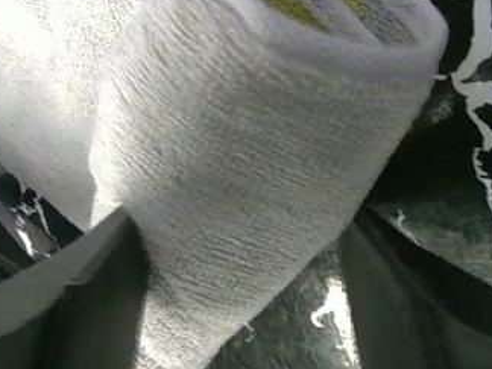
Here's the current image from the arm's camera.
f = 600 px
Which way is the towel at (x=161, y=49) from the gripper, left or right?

left

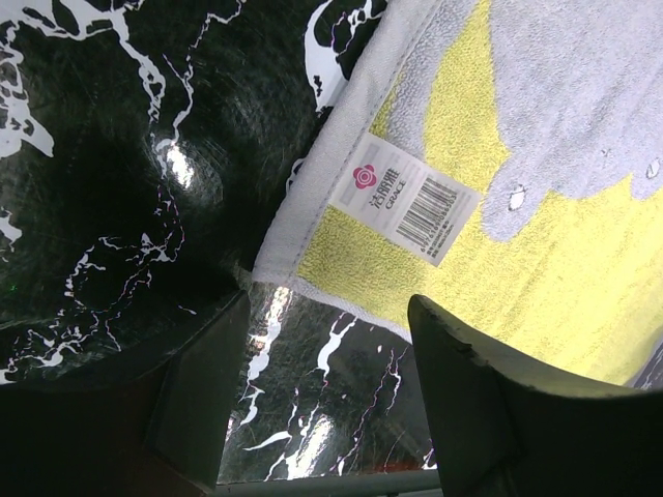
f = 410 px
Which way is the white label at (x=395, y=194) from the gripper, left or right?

right

